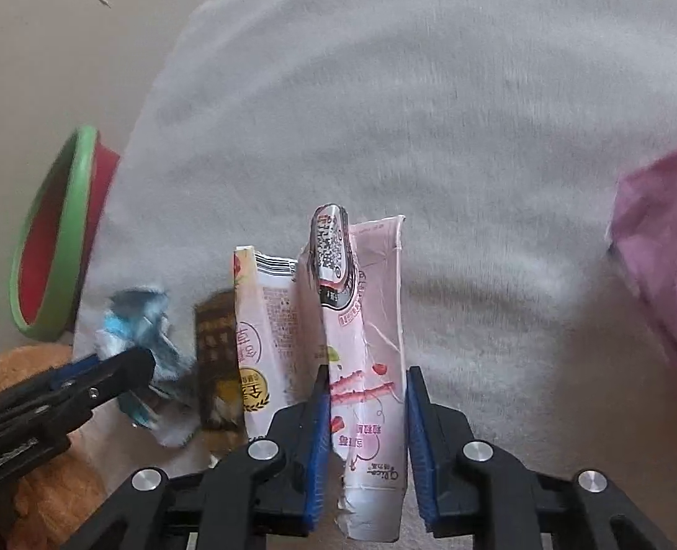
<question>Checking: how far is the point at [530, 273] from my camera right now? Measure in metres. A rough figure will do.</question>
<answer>I'd say 0.13 metres.</answer>
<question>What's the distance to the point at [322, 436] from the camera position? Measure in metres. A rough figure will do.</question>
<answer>Roughly 0.09 metres from the viewpoint.</answer>
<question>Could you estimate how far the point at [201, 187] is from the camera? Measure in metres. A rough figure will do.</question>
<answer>About 0.24 metres.</answer>
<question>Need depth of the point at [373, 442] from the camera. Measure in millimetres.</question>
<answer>Maybe 101 millimetres.</answer>
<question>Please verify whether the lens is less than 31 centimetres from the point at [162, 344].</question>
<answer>Yes</answer>
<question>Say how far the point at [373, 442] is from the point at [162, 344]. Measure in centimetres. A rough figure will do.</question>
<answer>Estimated: 14 centimetres.</answer>
